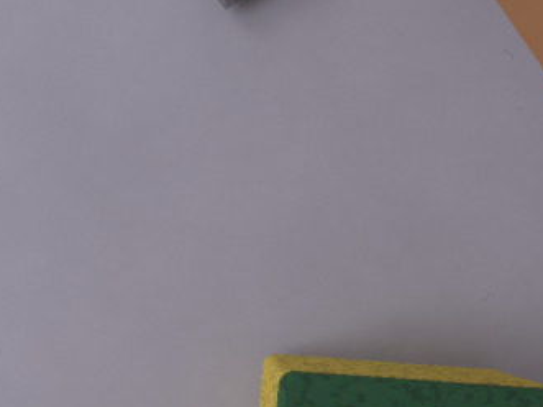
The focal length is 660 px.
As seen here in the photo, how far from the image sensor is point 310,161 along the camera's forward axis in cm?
17.6

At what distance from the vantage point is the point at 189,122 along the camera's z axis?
17.4cm

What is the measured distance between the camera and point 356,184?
177 mm

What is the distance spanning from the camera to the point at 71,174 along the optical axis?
0.169 m

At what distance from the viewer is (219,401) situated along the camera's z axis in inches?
6.53

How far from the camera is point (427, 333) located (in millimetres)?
174
